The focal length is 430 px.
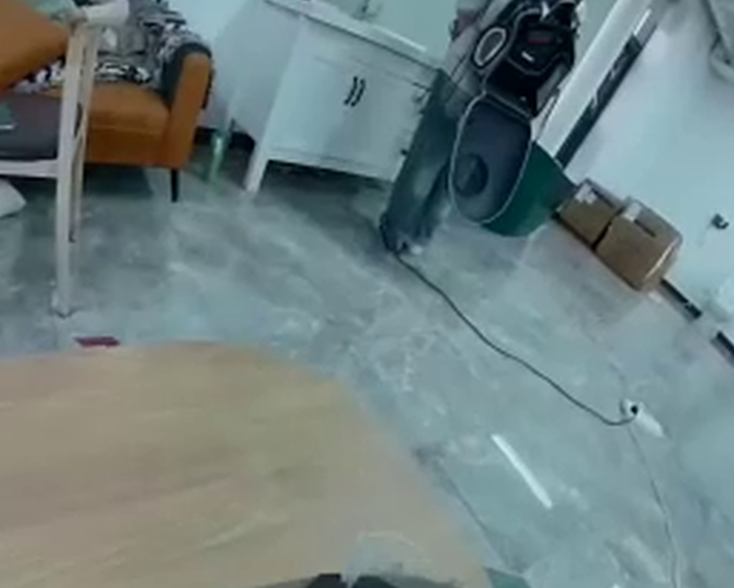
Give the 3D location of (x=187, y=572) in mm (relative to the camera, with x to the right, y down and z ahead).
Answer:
(-129, 197, 254)

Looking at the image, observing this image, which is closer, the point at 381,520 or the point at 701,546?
the point at 381,520

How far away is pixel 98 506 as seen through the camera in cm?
26.1

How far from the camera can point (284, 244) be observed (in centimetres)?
161.1

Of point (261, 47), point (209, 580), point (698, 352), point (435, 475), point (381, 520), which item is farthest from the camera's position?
point (698, 352)

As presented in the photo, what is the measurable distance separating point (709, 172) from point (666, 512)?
4.742 metres

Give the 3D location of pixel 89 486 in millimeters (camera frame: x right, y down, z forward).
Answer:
(-212, 142, 270)

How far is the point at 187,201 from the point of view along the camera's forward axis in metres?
1.566

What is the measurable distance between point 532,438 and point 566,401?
38.4 cm

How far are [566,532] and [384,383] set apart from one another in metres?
0.682

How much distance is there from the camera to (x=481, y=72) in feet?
5.028

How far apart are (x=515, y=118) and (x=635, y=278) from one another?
116.34 inches

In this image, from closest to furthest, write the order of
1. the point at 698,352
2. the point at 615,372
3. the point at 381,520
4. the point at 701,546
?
the point at 381,520, the point at 701,546, the point at 615,372, the point at 698,352

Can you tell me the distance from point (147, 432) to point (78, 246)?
1064 millimetres

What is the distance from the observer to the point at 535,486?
114.3 centimetres

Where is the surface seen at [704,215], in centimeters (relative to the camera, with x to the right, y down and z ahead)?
(395.4, -103.2, 444.6)

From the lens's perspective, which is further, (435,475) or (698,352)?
(698,352)

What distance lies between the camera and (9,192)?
108.3 centimetres

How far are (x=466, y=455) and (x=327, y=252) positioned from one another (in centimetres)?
94.2

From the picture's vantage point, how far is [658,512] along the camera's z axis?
1299 mm

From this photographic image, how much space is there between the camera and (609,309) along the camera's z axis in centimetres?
287.9

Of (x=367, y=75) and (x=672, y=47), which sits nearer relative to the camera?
(x=367, y=75)

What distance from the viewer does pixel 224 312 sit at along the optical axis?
3.830 feet
